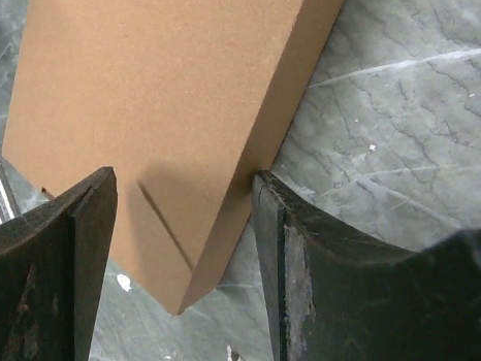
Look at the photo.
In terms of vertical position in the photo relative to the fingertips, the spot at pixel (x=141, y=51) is further up.
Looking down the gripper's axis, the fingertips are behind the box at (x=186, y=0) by 3.7 centimetres.
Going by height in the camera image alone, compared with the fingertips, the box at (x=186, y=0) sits higher.
